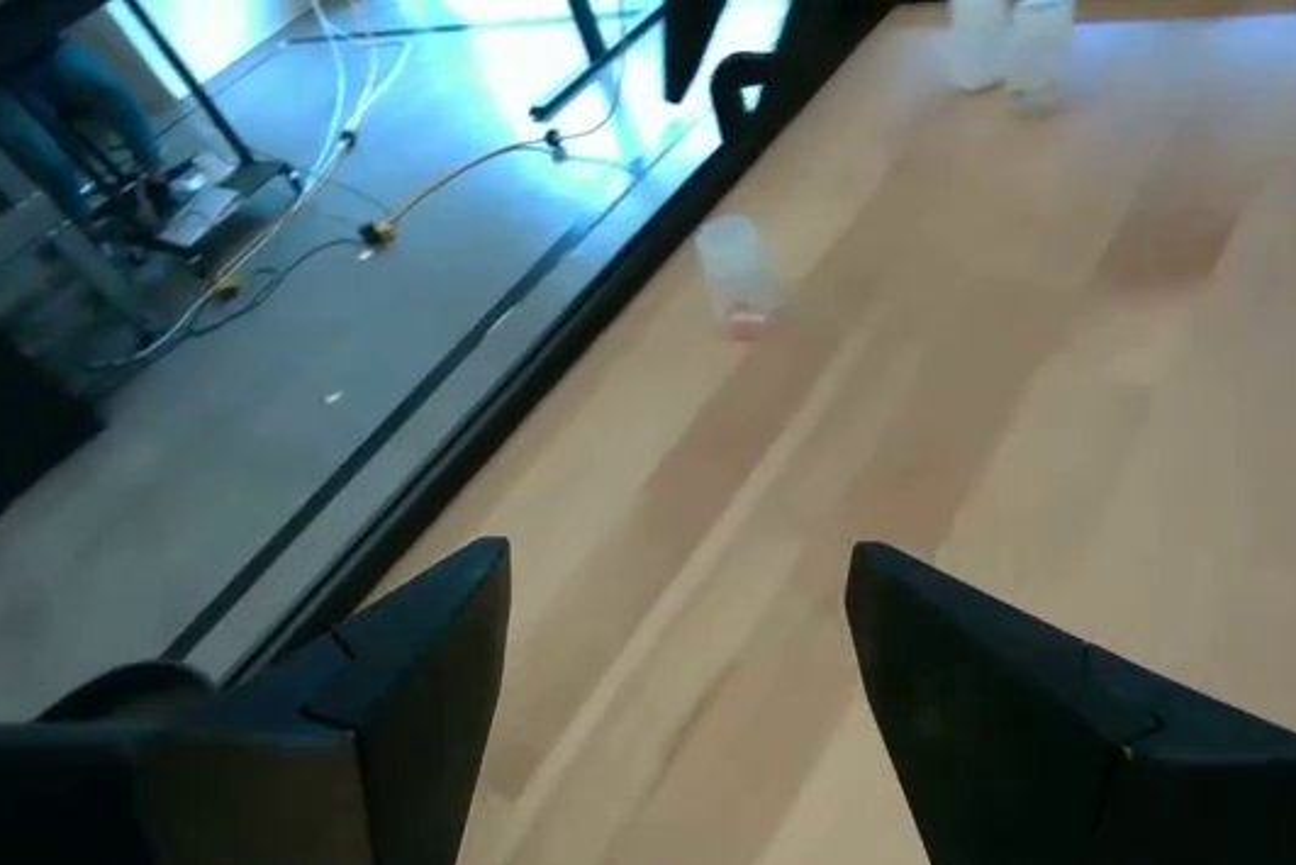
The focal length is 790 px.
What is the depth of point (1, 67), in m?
2.48
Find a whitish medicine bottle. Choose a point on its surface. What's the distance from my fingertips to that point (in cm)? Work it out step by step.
Where the fingertips would meet: at (684, 584), depth: about 11.0 cm
Whitish medicine bottle: at (732, 244), depth: about 41.1 cm
Forward = object depth - fingertip depth = 41.1 - 11.0 = 30.1 cm
Right of the fingertips: about 5.3 cm
Down from the fingertips: about -12.4 cm
Distance = sqrt(forward^2 + right^2 + down^2) = sqrt(30.1^2 + 5.3^2 + (-12.4)^2) = 33.0 cm
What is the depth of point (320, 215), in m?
3.03
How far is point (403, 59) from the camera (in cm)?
385.7
